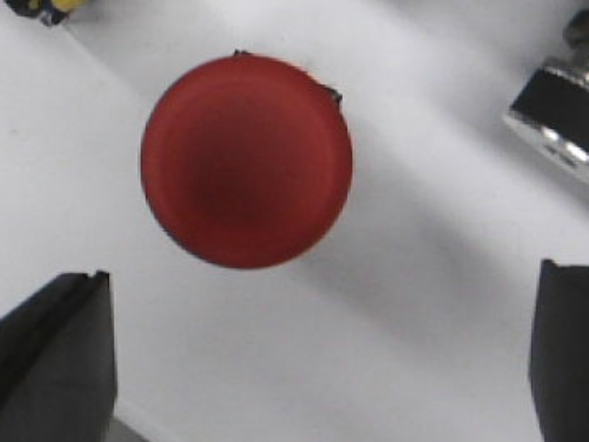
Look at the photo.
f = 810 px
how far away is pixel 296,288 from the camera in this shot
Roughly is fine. Around 225 mm.
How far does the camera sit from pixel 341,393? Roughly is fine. It's about 229 mm away.
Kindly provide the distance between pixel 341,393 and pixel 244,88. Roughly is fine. Straight line: 113 mm.
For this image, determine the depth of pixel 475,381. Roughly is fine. I'd estimate 229 mm.
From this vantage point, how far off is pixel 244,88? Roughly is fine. Looks like 143 mm.
